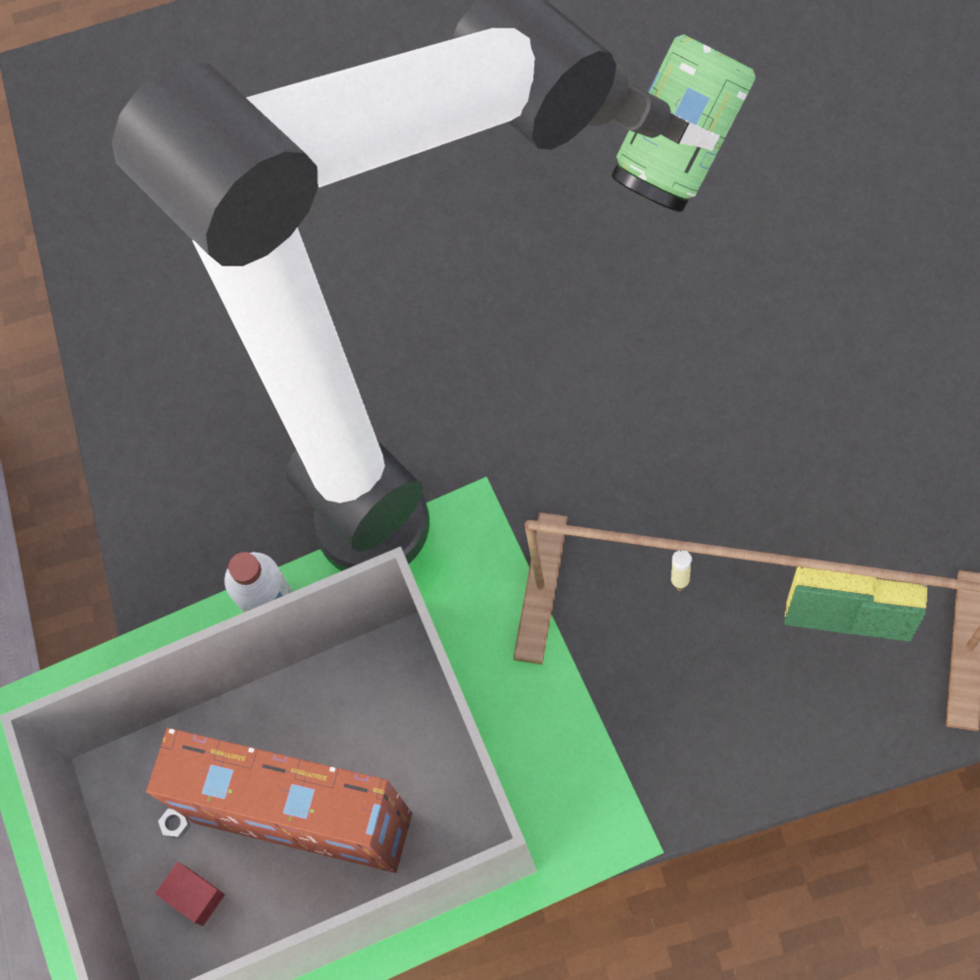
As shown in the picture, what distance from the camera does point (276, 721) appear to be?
62.71 inches

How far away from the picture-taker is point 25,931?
211.4cm

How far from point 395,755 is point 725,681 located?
1.111ft

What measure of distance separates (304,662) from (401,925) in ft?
0.952

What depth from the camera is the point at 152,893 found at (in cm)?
153.9

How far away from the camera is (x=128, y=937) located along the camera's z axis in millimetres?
1526

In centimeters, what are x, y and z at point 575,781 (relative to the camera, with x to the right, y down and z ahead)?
(8.5, 28.7, 154.7)

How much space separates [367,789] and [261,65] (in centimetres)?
94.9

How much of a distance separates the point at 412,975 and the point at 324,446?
3.939 feet

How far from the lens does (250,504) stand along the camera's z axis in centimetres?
168.9

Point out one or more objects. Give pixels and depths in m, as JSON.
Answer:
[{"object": "block", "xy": [189, 894], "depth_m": 1.503}, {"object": "bottle", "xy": [255, 580], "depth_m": 1.538}]

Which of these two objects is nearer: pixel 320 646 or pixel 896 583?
pixel 896 583

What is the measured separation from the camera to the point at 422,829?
1.539 m

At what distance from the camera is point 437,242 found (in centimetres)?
178.9

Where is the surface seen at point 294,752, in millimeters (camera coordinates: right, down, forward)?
(-197, 264, 1579)

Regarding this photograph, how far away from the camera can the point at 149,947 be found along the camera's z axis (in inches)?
59.85

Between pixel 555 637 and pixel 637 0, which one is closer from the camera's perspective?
pixel 555 637

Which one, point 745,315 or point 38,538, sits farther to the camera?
point 38,538
